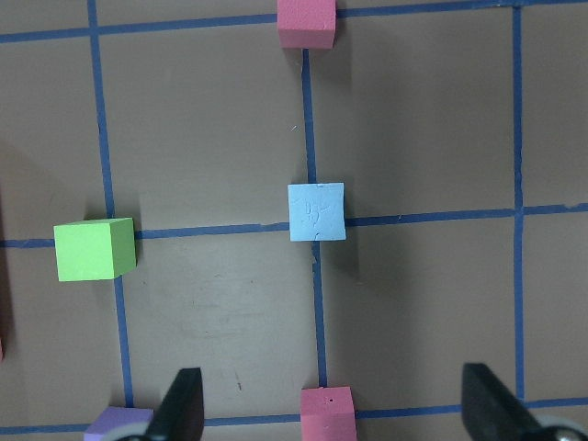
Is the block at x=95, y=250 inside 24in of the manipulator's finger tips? yes
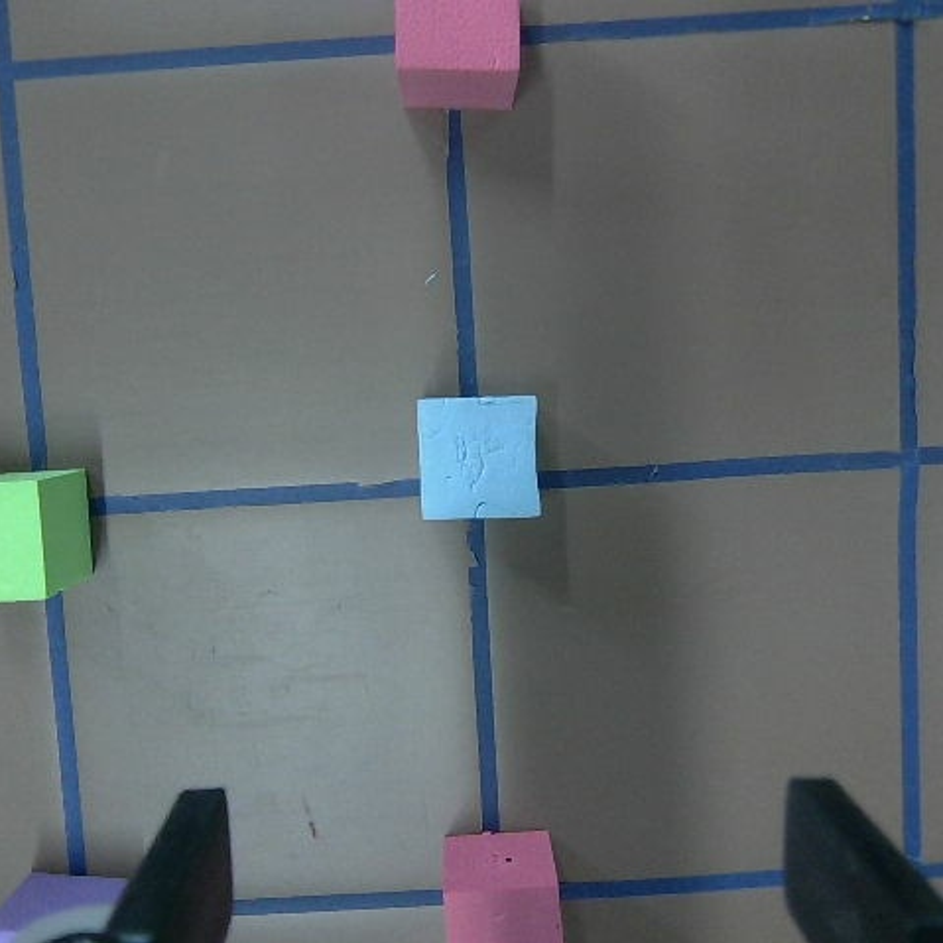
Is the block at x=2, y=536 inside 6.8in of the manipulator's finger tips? no
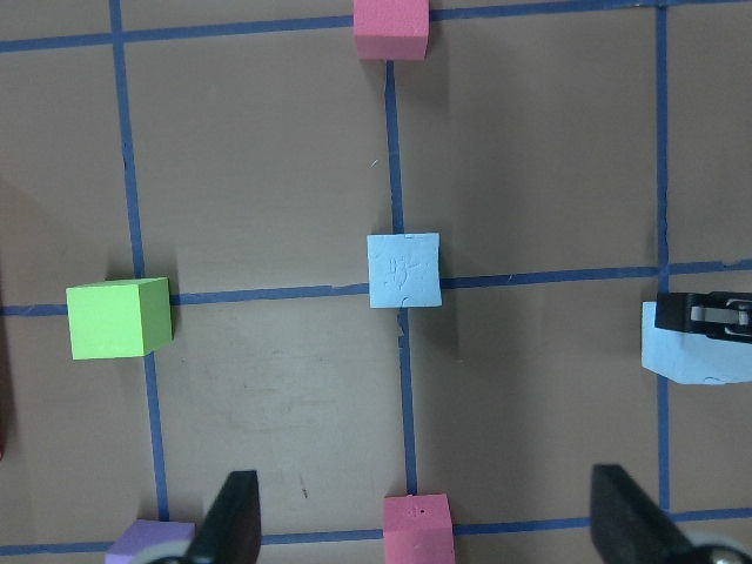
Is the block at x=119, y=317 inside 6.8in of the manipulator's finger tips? no
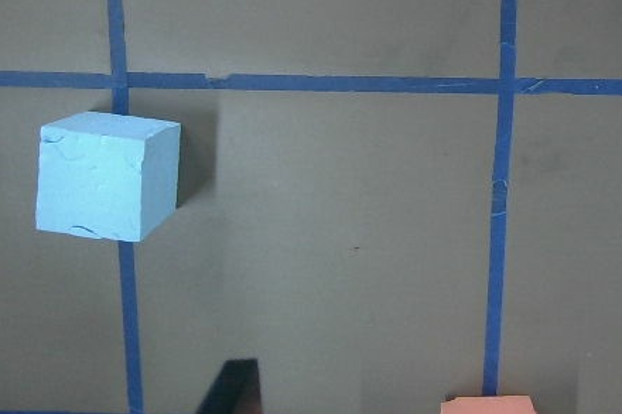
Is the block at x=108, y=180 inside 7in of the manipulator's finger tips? no
